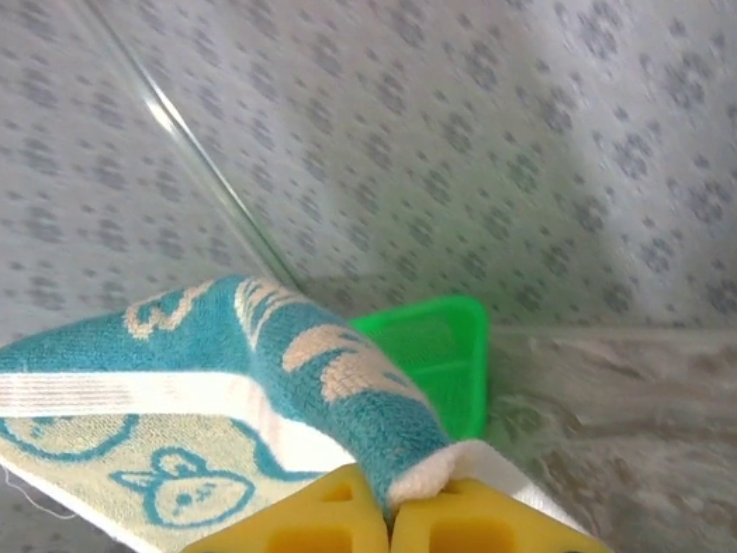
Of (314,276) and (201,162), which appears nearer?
(201,162)

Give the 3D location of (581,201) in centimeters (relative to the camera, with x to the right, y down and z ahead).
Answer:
(23.5, -8.2, 59.8)

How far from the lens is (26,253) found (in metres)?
0.689

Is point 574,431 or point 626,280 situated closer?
point 574,431

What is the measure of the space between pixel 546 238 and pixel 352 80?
295 mm

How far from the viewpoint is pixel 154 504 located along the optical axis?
17.8 centimetres

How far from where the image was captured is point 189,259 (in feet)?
2.813

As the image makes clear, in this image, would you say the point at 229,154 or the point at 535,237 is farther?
the point at 229,154

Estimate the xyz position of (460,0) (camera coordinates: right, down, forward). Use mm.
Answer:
(87, -258, 514)

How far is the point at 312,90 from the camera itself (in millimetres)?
677

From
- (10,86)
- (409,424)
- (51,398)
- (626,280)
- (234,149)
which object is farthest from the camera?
(234,149)

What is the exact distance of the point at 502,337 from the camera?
2.507 feet

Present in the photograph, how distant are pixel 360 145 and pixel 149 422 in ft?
1.884

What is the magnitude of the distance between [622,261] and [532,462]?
252mm

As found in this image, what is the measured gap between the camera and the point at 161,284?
82.2 centimetres

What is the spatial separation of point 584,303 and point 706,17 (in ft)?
1.195

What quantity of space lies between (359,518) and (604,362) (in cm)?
64.5

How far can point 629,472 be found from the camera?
53.3cm

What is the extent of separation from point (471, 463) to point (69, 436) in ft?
0.474

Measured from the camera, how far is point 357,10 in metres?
0.572

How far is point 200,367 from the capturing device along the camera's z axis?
0.548 ft

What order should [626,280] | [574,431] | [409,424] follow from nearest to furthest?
[409,424] → [574,431] → [626,280]

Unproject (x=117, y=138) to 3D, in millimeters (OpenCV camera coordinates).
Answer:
(-353, -194, 780)
